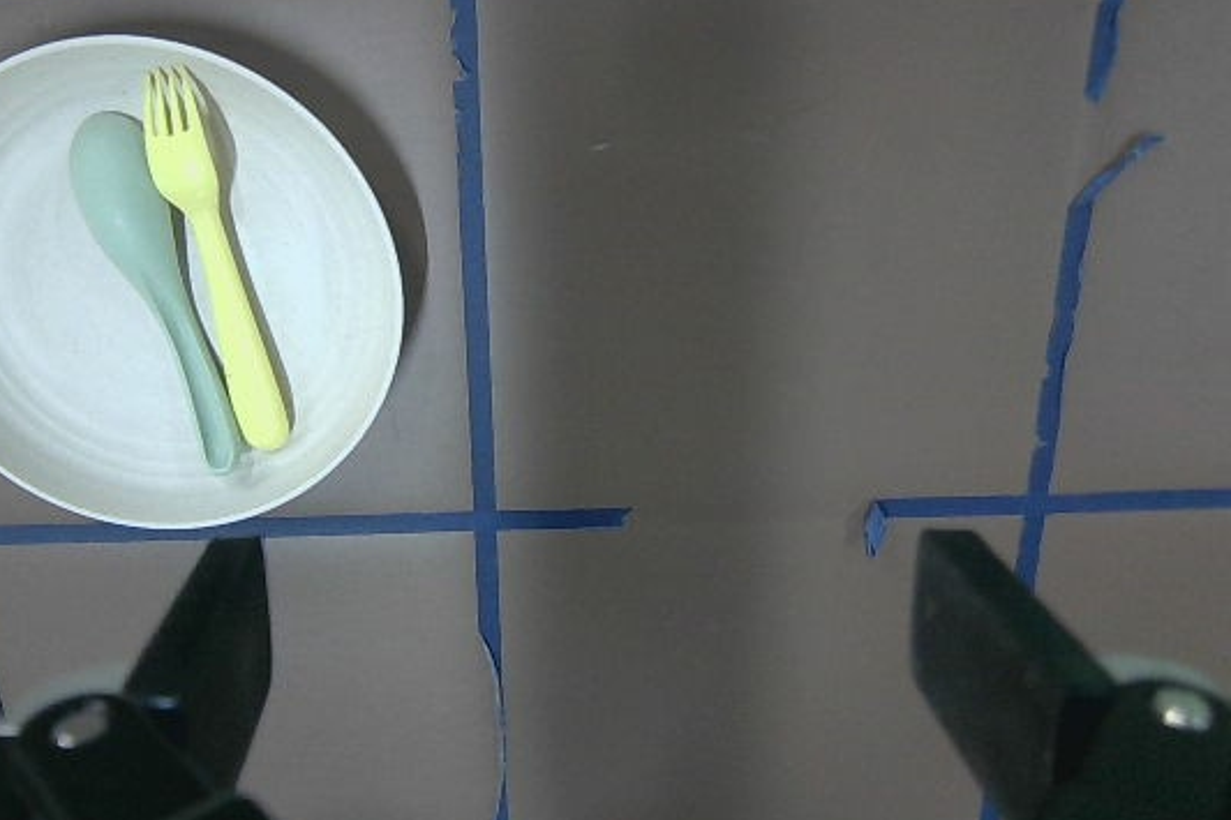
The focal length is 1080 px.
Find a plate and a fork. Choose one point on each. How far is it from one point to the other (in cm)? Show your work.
Plate: pixel (38, 352), depth ≈ 44.3 cm
Fork: pixel (181, 162), depth ≈ 40.2 cm
Gap across the image ≈ 10.2 cm
Depth gap = 44.3 - 40.2 = 4.1 cm
Total distance = sqrt(gap across the image^2 + depth gap^2) = sqrt(10.2^2 + 4.1^2) = 11.0 cm
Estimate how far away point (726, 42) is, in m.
0.41
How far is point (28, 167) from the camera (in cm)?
41.7
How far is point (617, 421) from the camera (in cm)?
45.7
